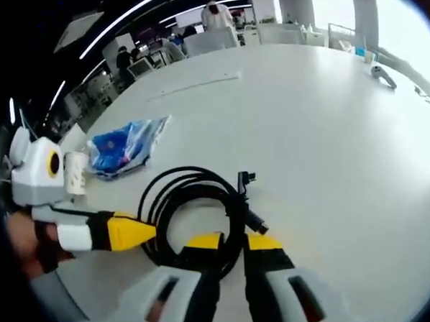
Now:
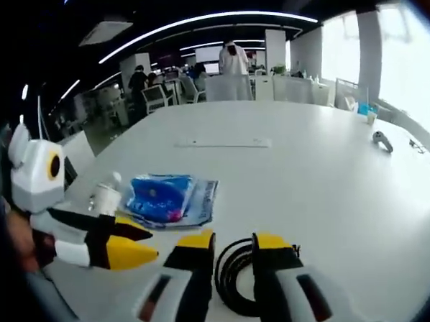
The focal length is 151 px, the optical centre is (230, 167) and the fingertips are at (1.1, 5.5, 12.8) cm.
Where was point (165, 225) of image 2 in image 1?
[117, 172]
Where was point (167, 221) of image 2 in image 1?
[118, 168]
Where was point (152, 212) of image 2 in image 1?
[109, 164]
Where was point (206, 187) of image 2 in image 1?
[156, 125]
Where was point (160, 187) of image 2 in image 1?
[115, 136]
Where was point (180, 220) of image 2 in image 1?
[128, 163]
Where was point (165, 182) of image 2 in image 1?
[119, 130]
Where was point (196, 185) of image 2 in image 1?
[149, 126]
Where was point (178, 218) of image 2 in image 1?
[126, 161]
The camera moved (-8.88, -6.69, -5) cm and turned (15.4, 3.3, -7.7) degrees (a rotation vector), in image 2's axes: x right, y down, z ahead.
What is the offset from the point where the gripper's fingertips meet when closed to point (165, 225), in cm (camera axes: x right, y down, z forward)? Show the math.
In image 1: (117, 172)
Lens distortion: too large to triangulate
Estimated depth: about 23.3 cm
Right of the camera: about -11.4 cm
Down from the camera: about 10.2 cm
From the fingertips = (right, down, depth) - fingertips = (-11.4, 10.2, 23.3) - (1.1, 5.5, 12.8) = (-12.5, 4.7, 10.5) cm
Between the fingers? no
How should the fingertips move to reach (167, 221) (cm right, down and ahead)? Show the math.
In image 1: (118, 168)
Lens distortion: too large to triangulate
Estimated depth: about 23.6 cm
Right of the camera: about -11.0 cm
Down from the camera: about 9.6 cm
From the fingertips = (right, down, depth) - fingertips = (-11.0, 9.6, 23.6) - (1.1, 5.5, 12.8) = (-12.1, 4.1, 10.8) cm
Between the fingers? no
